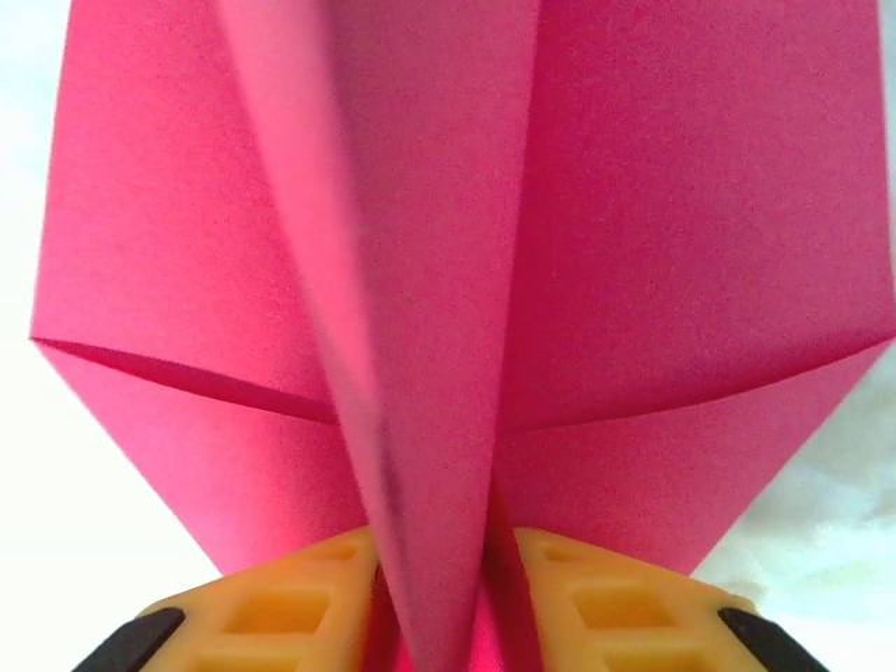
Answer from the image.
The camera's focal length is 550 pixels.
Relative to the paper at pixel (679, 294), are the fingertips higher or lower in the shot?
lower
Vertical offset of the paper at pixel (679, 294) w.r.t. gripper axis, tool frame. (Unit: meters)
up 0.047
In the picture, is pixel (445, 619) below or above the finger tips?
below
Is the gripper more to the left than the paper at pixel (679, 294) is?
yes
